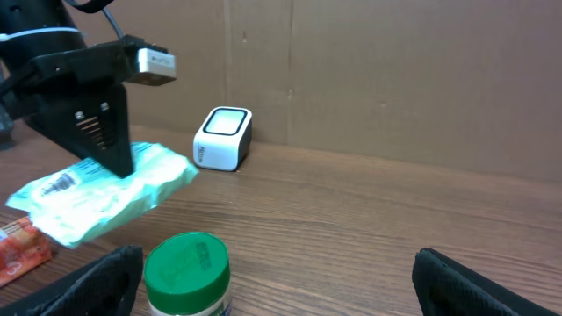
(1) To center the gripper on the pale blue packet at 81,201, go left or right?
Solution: Pretty sure it's left.
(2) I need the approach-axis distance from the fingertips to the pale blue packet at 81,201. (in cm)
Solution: 10.3 centimetres.
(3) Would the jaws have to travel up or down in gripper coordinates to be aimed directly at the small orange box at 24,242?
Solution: In the gripper's frame, pointing straight at the small orange box at 24,242 requires the gripper to move down.
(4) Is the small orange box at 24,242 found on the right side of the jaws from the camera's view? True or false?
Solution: false
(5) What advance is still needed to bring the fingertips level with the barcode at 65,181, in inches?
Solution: 4.6 inches ahead.
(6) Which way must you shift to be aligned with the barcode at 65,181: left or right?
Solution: Easy: left.
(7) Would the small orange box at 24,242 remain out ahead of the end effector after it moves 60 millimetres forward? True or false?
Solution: true
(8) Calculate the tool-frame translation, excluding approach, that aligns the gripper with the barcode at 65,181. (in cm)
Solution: To center the barcode at 65,181 on the tool axis, the gripper moves 16.4 centimetres left and 3.6 centimetres down.
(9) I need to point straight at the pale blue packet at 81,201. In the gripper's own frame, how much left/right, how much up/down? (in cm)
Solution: The gripper should go 14.6 centimetres left and 4.5 centimetres down.
